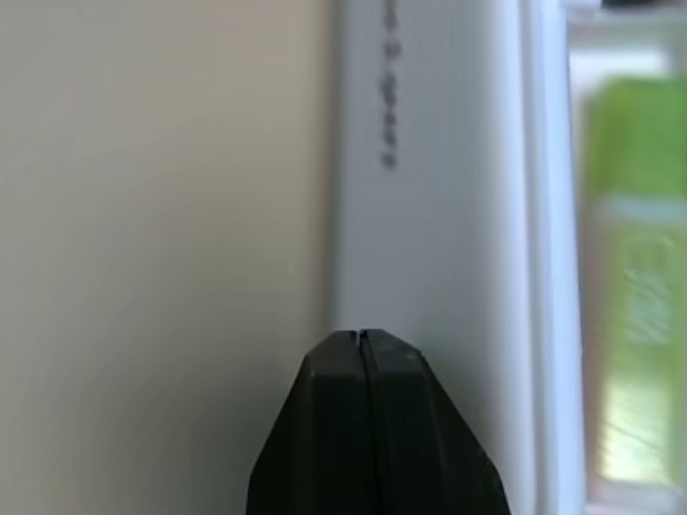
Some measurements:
Along the viewing direction, how far away is the spot at pixel (577, 65)?
(A) 339 mm (B) 208 mm (C) 552 mm
B
Quick one: depth of the spot at pixel (622, 96)?
(A) 436 mm (B) 204 mm
B
What's the depth of the spot at pixel (149, 365) in this frame?
(A) 874 mm (B) 407 mm (C) 190 mm
C
